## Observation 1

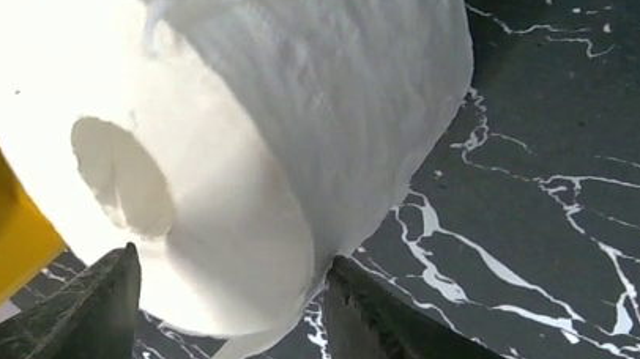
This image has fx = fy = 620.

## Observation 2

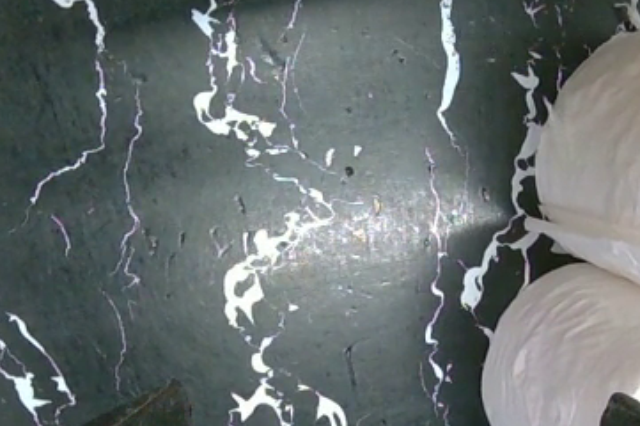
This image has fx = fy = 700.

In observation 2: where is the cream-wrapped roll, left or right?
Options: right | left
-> right
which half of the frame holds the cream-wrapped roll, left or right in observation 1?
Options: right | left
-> left
